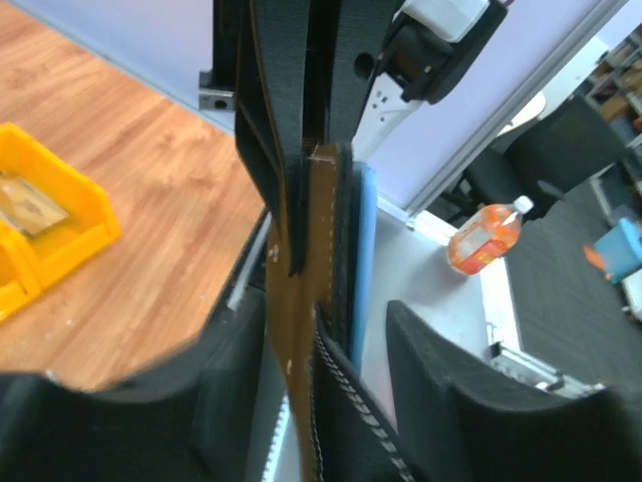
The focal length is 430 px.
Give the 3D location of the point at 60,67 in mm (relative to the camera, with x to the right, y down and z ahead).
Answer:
(-441, -293, 739)

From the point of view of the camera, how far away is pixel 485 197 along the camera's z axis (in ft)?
7.418

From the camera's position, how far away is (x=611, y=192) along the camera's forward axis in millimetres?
4588

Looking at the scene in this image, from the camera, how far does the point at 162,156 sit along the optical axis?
2.400 feet

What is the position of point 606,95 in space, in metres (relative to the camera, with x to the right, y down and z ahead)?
(3.648, -1.852, 5.419)

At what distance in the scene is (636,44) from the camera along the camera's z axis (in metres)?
5.200

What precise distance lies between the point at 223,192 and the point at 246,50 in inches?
23.53

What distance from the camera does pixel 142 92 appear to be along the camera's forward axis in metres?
0.805

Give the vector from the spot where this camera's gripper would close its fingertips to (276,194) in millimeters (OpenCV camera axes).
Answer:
(-21, -40, 38)

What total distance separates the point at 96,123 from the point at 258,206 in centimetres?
29.0

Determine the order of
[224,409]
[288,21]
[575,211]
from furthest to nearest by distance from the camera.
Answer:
[575,211] → [288,21] → [224,409]

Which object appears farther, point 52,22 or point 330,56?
point 52,22

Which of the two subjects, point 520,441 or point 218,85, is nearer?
point 520,441

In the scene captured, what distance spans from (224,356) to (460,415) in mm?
48

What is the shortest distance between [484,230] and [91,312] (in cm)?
71.6

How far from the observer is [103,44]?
876 millimetres

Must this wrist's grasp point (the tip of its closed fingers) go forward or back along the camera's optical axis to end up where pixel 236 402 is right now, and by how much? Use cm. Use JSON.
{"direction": "back", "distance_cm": 5.1}

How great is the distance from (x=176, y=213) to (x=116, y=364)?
25.4 cm

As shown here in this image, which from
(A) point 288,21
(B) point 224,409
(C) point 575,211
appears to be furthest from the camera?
(C) point 575,211

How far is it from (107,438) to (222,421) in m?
0.039

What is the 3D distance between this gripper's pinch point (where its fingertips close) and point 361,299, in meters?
0.036

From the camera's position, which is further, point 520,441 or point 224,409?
point 224,409

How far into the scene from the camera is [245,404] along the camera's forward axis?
10.9 centimetres

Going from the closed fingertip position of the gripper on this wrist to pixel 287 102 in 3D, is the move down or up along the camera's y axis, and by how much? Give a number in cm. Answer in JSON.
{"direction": "up", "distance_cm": 6.8}

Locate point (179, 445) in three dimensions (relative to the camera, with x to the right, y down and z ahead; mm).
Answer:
(-21, 30, 64)

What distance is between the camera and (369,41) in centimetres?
15.1

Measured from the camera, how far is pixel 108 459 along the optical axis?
51 millimetres
